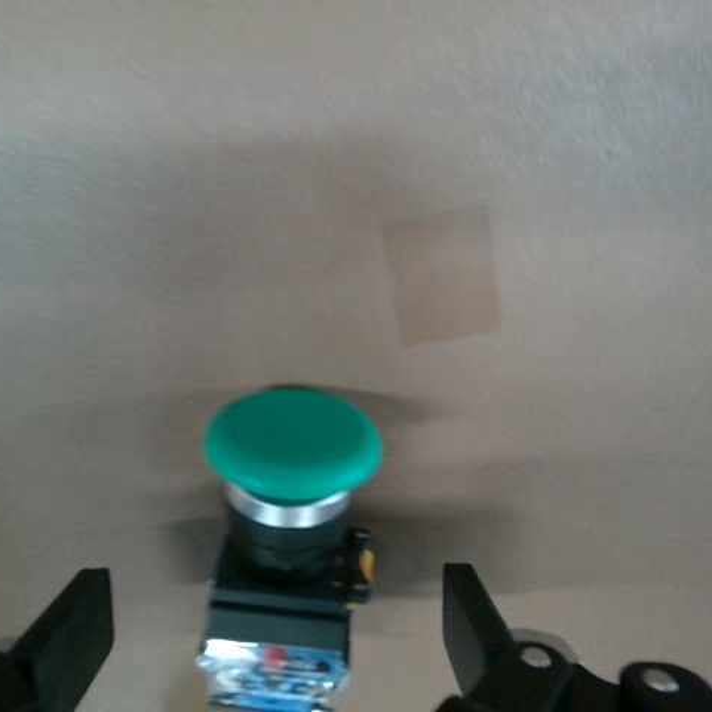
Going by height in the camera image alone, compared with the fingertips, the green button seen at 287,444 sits higher.
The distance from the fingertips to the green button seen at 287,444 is 60 mm.
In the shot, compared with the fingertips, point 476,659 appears lower.
